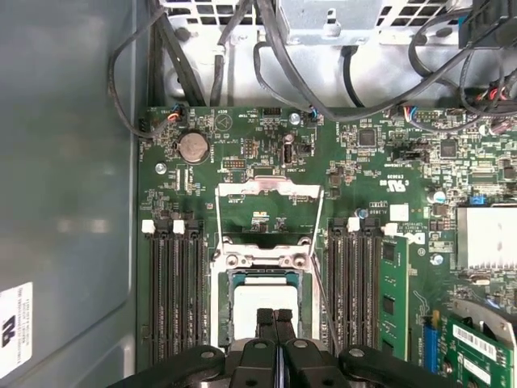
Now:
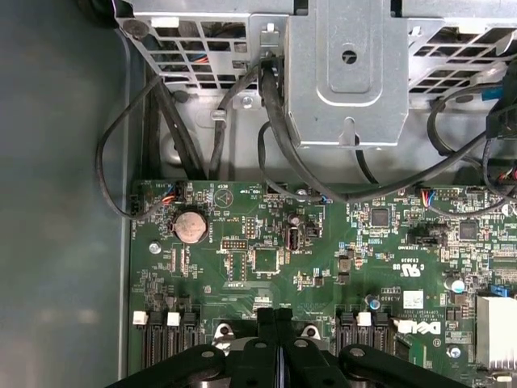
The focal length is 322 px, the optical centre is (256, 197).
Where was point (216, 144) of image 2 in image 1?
[216, 77]
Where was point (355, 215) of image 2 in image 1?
[344, 136]
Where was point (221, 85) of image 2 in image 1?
[220, 19]
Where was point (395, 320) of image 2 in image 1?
[382, 227]
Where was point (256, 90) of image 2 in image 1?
[251, 23]
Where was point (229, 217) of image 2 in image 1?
[229, 140]
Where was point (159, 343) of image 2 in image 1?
[166, 253]
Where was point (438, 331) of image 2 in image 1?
[422, 242]
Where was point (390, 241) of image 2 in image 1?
[377, 159]
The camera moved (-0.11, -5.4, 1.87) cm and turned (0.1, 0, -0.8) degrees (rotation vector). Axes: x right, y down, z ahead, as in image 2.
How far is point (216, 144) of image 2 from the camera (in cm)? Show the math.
In image 1: (216, 77)
Lens distortion: small
With the camera's turn undone = (216, 77) rotated by (-0.1, 0, 0.8) degrees = (218, 77)
Parallax in y = 77 - 144 = -67 px
Pixels from centre = 77 - 197 = -120 px
Depth = (focal length · move down - pixels from centre · move ahead) / parallax = (322 · (-5.4) - (-120) · 1.87) / (-67) = (-1738.8 - (-224.4)) / (-67) = -1514.4 / (-67) = 22.6 cm
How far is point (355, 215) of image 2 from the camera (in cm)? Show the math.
In image 1: (344, 136)
Lens distortion: small
With the camera's turn undone = (344, 136) rotated by (-0.1, 0, 0.8) degrees = (345, 138)
Parallax in y = 138 - 215 = -77 px
Pixels from centre = 138 - 197 = -59 px
Depth = (focal length · move down - pixels from centre · move ahead) / parallax = (322 · (-5.4) - (-59) · 1.87) / (-77) = (-1738.8 - (-110.33)) / (-77) = -1628.47 / (-77) = 21.1 cm
